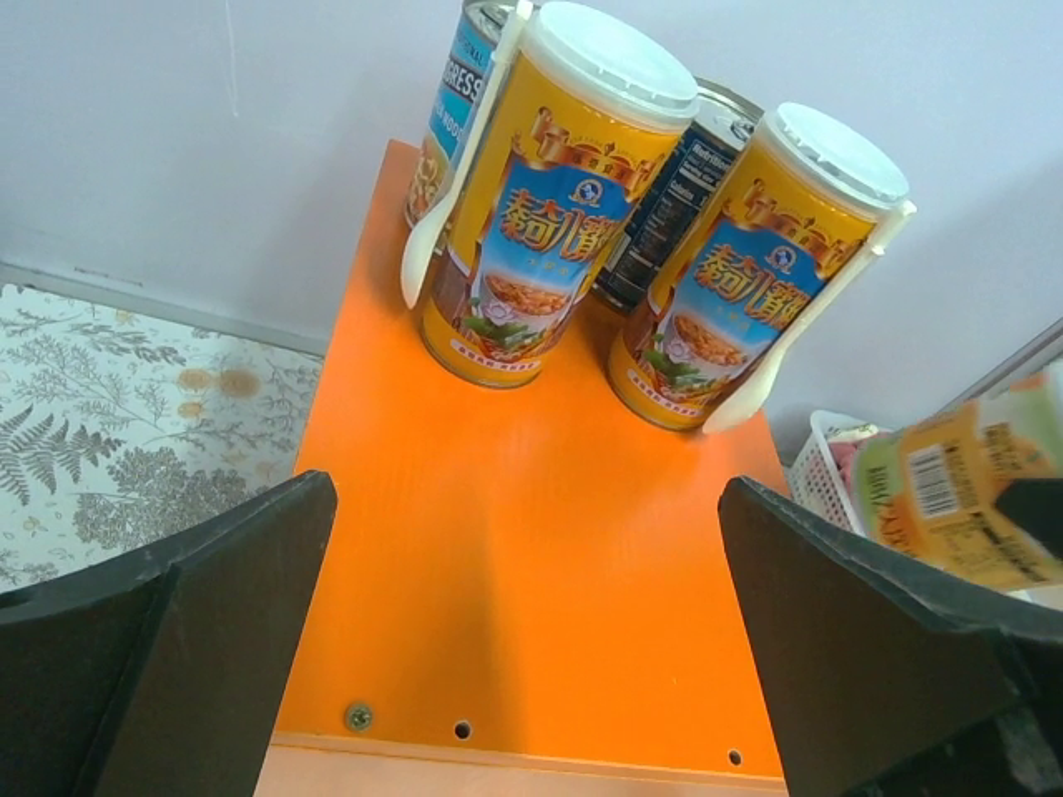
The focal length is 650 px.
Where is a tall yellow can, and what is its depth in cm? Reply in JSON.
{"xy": [595, 107], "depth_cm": 20.2}
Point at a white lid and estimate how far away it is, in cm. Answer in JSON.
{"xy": [827, 148], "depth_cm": 24.0}
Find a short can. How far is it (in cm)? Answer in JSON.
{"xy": [703, 158], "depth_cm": 30.8}
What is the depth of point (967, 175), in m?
0.637
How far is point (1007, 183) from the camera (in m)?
0.646
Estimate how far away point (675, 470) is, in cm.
31.1
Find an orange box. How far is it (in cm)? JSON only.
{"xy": [525, 581], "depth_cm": 24.0}
